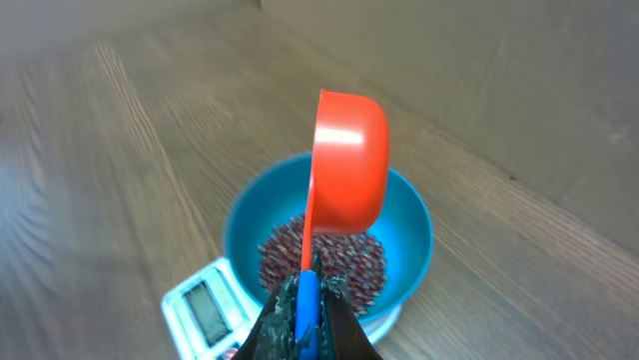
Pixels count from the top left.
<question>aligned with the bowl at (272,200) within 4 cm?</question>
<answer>No</answer>
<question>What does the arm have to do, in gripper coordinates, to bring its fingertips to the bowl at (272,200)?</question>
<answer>4.6 cm to the left, 8.4 cm down and 21.5 cm forward</answer>
